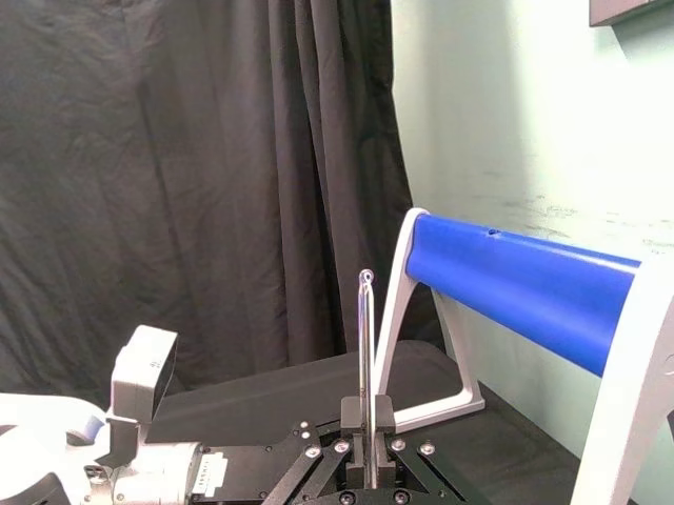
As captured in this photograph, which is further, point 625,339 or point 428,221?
point 428,221

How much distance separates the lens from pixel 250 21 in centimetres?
99.3

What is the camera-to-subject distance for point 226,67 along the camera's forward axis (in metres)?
1.044

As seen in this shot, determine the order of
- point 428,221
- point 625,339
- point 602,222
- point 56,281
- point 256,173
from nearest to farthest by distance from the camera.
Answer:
1. point 625,339
2. point 428,221
3. point 602,222
4. point 256,173
5. point 56,281

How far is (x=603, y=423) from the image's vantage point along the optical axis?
8.78 inches

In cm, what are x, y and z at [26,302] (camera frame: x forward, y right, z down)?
(118.4, -90.6, 12.5)

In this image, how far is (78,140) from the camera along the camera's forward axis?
3.578 ft

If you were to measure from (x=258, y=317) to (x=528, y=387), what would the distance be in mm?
687

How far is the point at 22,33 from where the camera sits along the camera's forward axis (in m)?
1.040

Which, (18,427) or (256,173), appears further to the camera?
(256,173)

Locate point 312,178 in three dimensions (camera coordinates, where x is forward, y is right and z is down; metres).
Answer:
(0.980, -0.068, -0.191)

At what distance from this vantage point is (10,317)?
47.00 inches

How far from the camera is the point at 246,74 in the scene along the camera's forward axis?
1.022 metres

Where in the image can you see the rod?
(364, 338)

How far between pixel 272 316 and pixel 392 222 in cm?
40.1

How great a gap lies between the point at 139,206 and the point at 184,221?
129 mm

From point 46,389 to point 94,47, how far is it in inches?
38.99

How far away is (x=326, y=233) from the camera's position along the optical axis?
1007 mm
